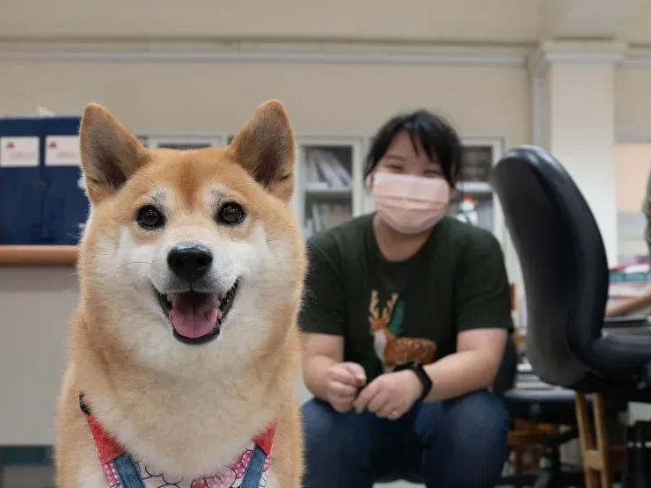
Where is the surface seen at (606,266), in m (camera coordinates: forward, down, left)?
(1.96, 0.06, -0.66)

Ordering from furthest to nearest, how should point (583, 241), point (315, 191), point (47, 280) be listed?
1. point (315, 191)
2. point (47, 280)
3. point (583, 241)

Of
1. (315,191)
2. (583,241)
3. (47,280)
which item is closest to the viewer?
(583,241)

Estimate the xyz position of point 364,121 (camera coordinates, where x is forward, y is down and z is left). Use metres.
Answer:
(6.98, -0.95, -0.32)

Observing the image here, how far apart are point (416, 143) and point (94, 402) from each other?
1.23 meters

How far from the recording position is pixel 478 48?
7057 mm

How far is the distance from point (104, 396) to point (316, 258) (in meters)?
1.18

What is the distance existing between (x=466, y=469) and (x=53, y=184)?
5.08ft

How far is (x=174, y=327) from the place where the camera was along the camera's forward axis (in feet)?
3.02

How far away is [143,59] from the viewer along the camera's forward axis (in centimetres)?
698

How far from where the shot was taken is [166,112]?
6.94 m

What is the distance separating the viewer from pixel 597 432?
2.83 meters

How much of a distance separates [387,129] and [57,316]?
1.17 meters

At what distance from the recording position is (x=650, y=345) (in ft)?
6.24

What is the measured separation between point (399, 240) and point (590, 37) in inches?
206

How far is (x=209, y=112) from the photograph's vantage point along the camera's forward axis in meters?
6.96

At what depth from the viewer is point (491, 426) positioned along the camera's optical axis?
1.96 m

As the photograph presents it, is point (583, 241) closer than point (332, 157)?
Yes

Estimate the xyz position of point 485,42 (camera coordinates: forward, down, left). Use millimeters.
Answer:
(7038, -1582, -1292)

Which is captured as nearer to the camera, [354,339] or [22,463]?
[354,339]

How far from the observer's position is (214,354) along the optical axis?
93 centimetres

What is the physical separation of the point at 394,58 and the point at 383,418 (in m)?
5.50

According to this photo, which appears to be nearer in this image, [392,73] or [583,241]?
[583,241]
